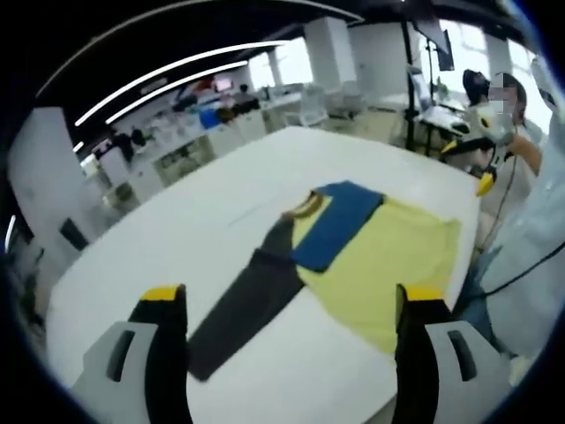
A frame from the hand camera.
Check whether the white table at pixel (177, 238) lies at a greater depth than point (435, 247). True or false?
True.
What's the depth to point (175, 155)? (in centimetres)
Around 378.1 centimetres.
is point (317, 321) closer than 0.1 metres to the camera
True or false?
False.
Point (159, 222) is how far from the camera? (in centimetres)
Around 62.7 centimetres.
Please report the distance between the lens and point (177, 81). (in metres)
Around 3.841 metres.
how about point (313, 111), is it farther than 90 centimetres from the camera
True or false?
True.
